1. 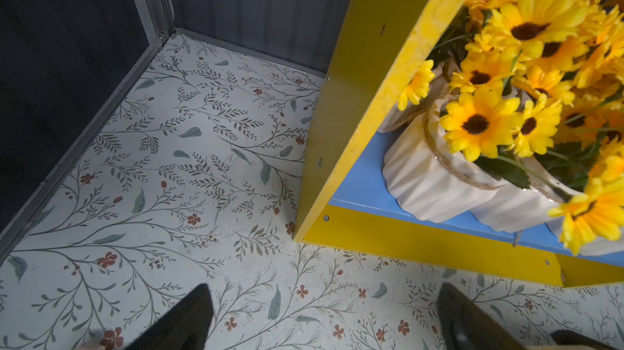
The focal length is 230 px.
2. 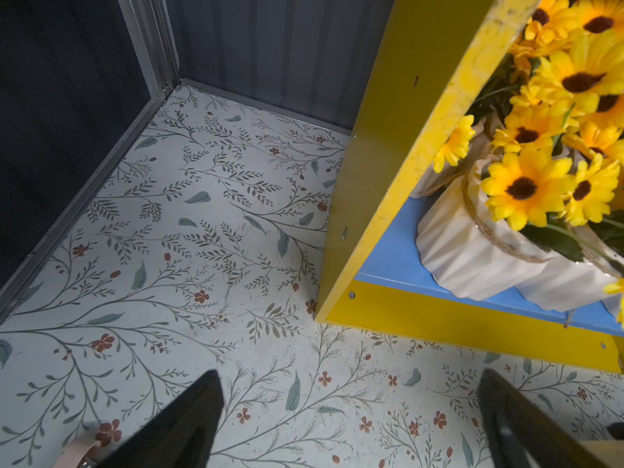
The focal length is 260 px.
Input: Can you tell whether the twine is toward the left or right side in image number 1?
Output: right
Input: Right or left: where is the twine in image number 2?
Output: right
